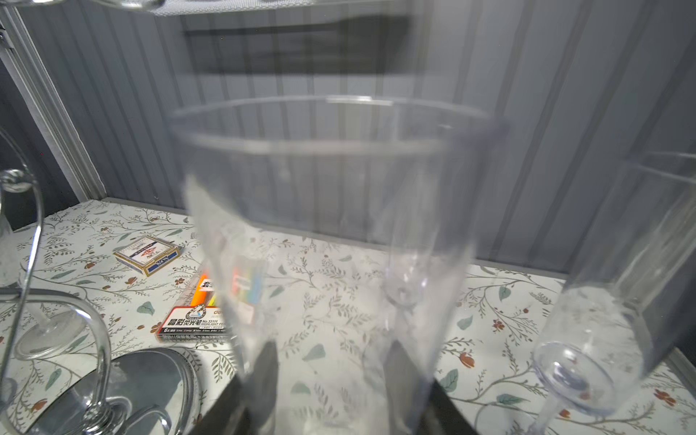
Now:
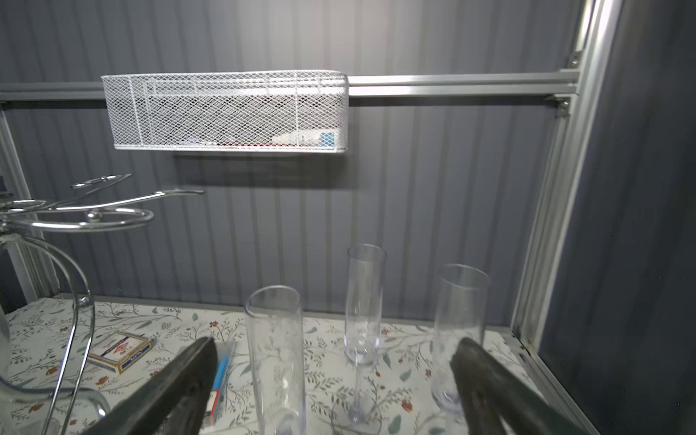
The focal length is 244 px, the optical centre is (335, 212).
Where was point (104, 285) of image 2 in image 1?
[142, 192]
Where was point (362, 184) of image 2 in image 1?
[431, 63]
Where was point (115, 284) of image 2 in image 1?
[151, 192]
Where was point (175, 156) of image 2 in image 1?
[186, 33]
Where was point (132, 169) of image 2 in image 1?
[143, 54]
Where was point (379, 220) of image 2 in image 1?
[449, 123]
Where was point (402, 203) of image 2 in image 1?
[491, 96]
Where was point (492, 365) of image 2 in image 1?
on the gripper
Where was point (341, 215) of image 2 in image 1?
[395, 115]
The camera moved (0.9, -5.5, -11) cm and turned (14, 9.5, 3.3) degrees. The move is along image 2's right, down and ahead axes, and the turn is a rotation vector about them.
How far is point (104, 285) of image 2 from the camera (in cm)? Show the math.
Match in image 1: (142, 192)
Lens distortion: small
Corrected for the turn = (142, 192) rotated by (-14, -9.5, -3.3) degrees = (62, 269)
Disparity in x = 62 − 104 = -42 px
Pixels from centre = 62 − 335 = -273 px
Depth = (focal length × move right − pixels from centre × move ahead) ÷ disparity = (244 × 0.9 − (-273) × (-11)) ÷ (-42) = (219.6 − 3003) ÷ (-42) = -2783.4 ÷ (-42) = 66.3 cm
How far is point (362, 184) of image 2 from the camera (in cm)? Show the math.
Match in image 1: (431, 63)
Lens distortion: small, but non-square pixels can throw off triangulation
Depth ≈ 50.4 cm
